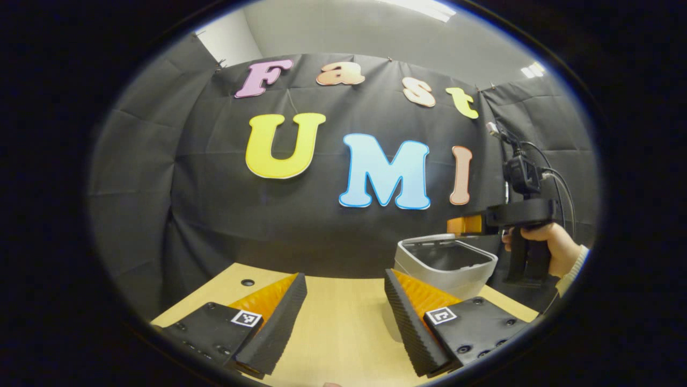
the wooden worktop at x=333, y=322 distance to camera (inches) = 17
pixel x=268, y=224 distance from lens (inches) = 28
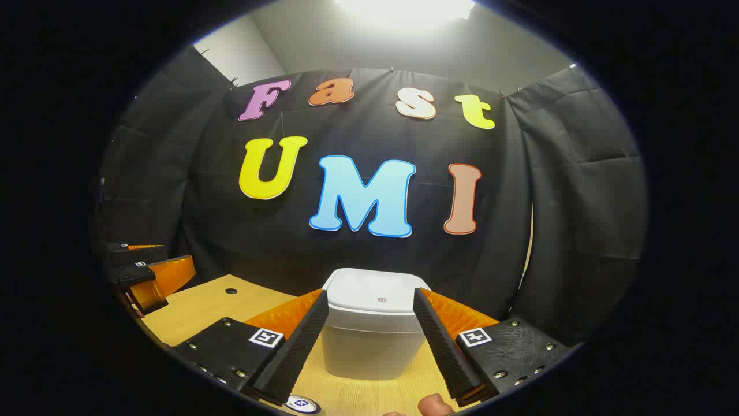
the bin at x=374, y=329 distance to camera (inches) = 9
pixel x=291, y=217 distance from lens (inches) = 25
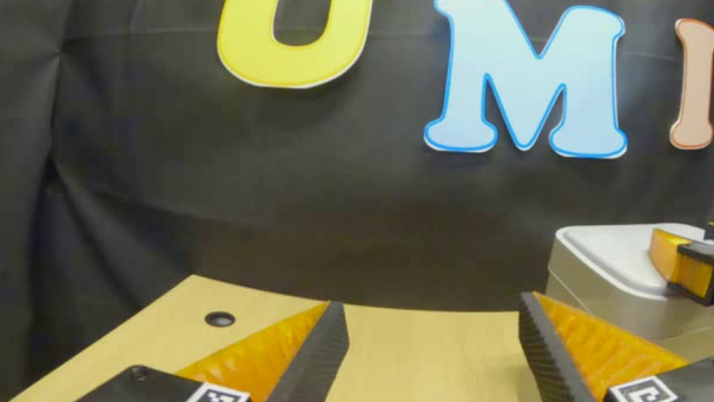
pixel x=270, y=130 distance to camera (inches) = 29
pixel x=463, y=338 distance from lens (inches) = 27
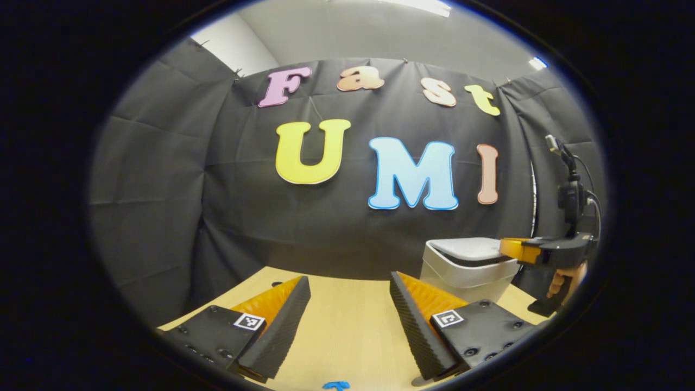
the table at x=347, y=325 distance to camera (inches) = 16
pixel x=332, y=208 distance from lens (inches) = 30
